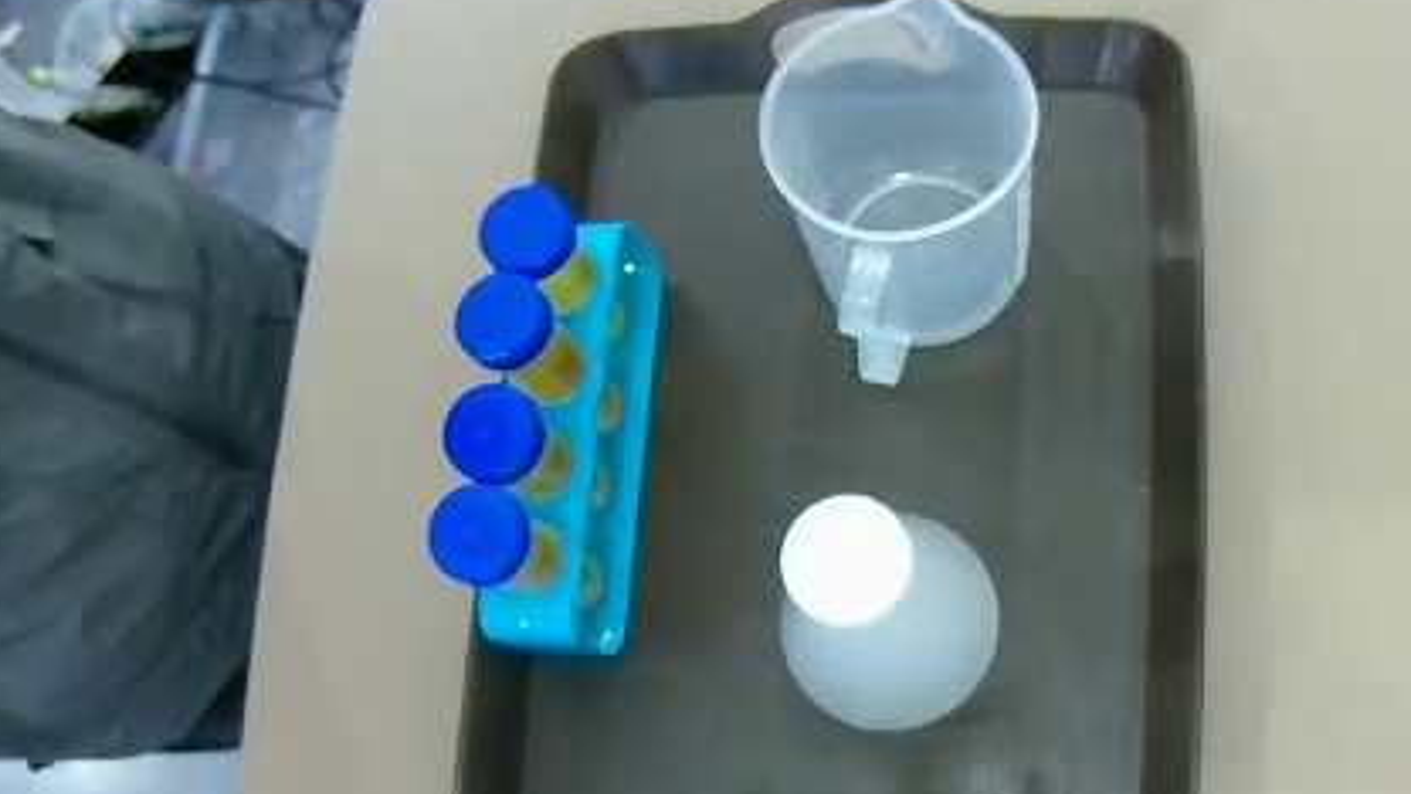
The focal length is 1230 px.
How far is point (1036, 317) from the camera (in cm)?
49.3
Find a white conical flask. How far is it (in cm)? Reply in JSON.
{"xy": [886, 622], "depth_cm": 36.3}
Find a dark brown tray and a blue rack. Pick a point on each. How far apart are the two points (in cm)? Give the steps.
Dark brown tray: pixel (659, 792), depth ≈ 49.2 cm
Blue rack: pixel (547, 622), depth ≈ 45.8 cm
Offset in the image plane ≈ 8.1 cm
Depth offset = 49.2 − 45.8 = 3.4 cm
Distance = √(offset in the image plane² + depth offset²) = √(8.1² + 3.4²) = 8.8 cm
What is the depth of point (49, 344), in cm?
51.3
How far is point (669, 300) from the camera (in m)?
0.529
